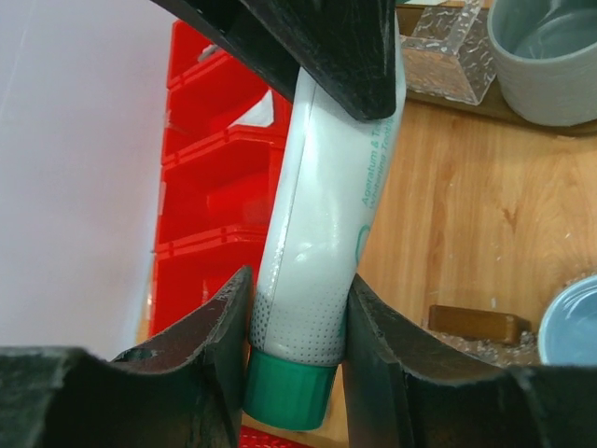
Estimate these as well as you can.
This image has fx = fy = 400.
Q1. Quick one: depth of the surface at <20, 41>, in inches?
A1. 20.0 inches

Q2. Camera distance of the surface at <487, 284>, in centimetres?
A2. 34.7 centimetres

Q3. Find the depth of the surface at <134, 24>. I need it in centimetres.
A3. 63.3 centimetres

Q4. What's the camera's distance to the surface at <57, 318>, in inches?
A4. 21.5 inches

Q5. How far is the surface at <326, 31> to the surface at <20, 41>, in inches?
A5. 22.6 inches

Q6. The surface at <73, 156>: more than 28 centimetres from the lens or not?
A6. yes

